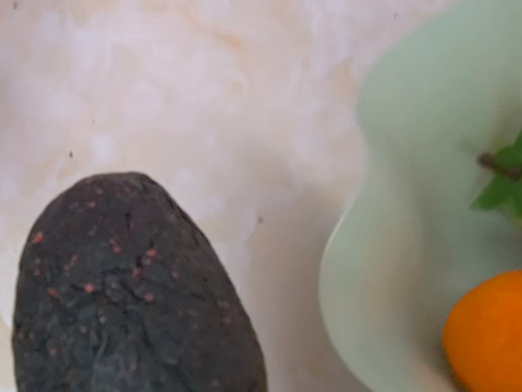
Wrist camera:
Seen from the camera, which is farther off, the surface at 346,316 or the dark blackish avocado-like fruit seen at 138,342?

The surface at 346,316 is farther.

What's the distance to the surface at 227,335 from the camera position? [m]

I'd estimate 0.086 meters.

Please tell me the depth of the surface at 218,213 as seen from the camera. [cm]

The surface at 218,213 sits about 22.5 centimeters away.

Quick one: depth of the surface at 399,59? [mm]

That's 187 millimeters.

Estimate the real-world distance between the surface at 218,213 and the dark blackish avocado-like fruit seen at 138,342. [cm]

Roughly 15.1 centimeters.

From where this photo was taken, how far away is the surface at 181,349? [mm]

Somewhere near 78 millimeters.

